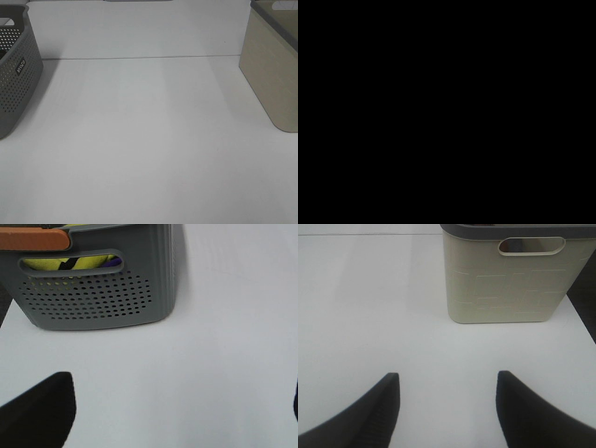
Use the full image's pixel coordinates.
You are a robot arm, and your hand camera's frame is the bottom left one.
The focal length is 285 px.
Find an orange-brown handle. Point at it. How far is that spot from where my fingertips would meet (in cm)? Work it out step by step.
Where the fingertips would meet: at (184, 389), depth ≈ 12.1 cm
Orange-brown handle: at (32, 240), depth ≈ 28.6 cm
Ahead = object depth − fingertip depth = 28.6 − 12.1 = 16.5 cm
Right of the fingertips ≈ -15.1 cm
Down from the fingertips ≈ -10.6 cm
Straight-line distance = √(ahead² + right² + down²) = √(16.5² + (-15.1)² + (-10.6)²) = 24.8 cm
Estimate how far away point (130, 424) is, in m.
0.343
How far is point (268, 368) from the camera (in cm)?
38.3
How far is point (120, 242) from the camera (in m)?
0.307
